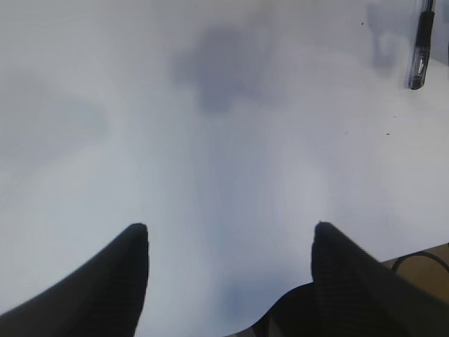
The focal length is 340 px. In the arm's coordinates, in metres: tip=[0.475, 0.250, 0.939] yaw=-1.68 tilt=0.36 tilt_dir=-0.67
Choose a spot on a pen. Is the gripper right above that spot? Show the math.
Pen: at (421, 53)
Spot straight below the gripper: (189, 183)
Gap right in the picture ≈ 0.206 m
Gap up in the picture ≈ 0.113 m
Picture right, in the arm's axes = (cos(yaw), sin(yaw)) = (cos(-1.68), sin(-1.68)) = (-0.109, -0.994)
Picture up, in the arm's axes = (-sin(yaw), cos(yaw)) = (0.994, -0.109)
Move = gap right × picture right + gap up × picture up = 0.206 × (-0.109, -0.994) + 0.113 × (0.994, -0.109) = (0.090, -0.217) m
New position = tip + move = (0.475, 0.250) + (0.090, -0.217) = (0.565, 0.033) m
Length of the move = √(0.090² + (-0.217)²) = 0.235 m
Lined up (within 0.02 m)? 0.235 ≥ 0.02, so no
